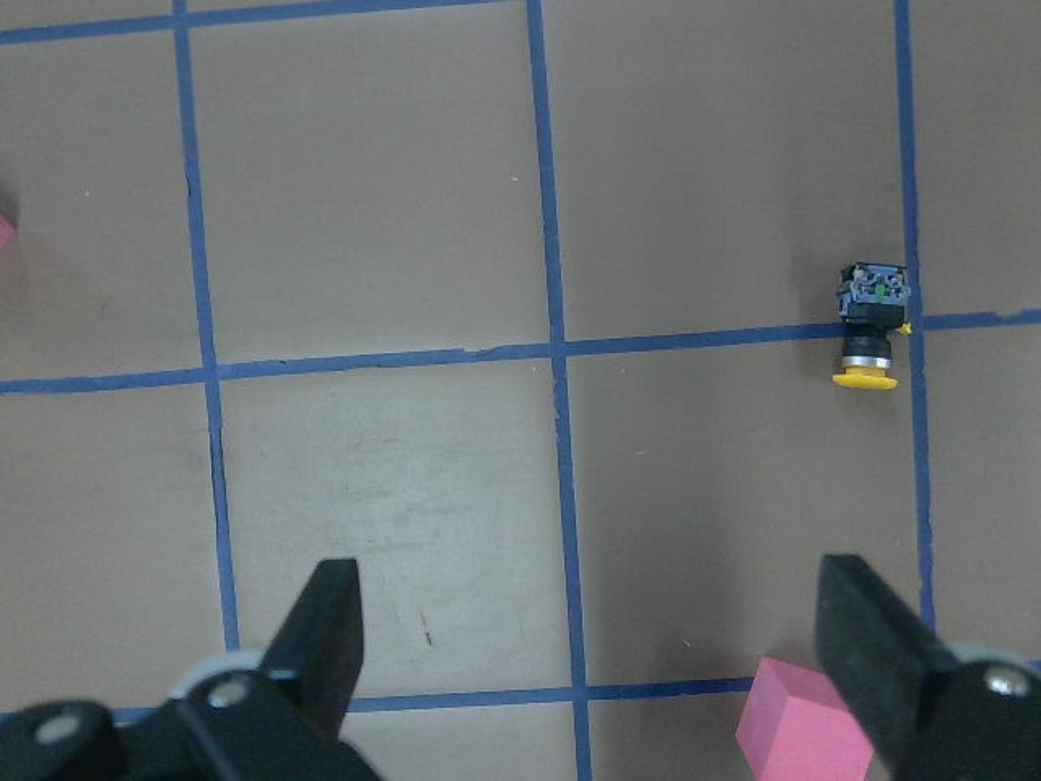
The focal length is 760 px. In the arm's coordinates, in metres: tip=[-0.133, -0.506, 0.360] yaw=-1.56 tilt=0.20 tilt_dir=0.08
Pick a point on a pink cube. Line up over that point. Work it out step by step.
Pink cube: pixel (797, 731)
Where the gripper would land: (571, 439)
Gap right in the image ≈ 0.133 m
Gap up in the image ≈ -0.172 m
Image right, in the arm's axes = (cos(yaw), sin(yaw)) = (cos(-1.56), sin(-1.56)) = (0.011, -1.000)
Image up, in the arm's axes = (-sin(yaw), cos(yaw)) = (1.000, 0.011)
Move = gap right × image right + gap up × image up = 0.133 × (0.011, -1.000) + (-0.172) × (1.000, 0.011) = (-0.171, -0.135) m
Goal = tip + move = (-0.133, -0.506) + (-0.171, -0.135) = (-0.304, -0.641) m
Length of the move = √((-0.171)² + (-0.135)²) = 0.218 m
Already lined up (within 0.02 m)? 0.218 ≥ 0.02, so no
